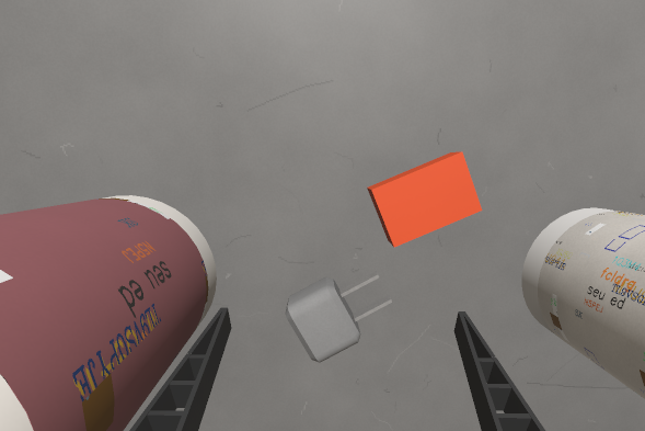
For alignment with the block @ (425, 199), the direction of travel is right.
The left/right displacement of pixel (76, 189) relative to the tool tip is 4.4 inches to the left.
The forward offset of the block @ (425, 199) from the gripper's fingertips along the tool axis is 1.4 inches.
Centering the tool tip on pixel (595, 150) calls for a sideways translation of 4.6 inches to the right.
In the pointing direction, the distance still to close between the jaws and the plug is 0.3 inches.
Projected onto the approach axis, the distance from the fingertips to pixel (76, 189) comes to 1.5 inches.
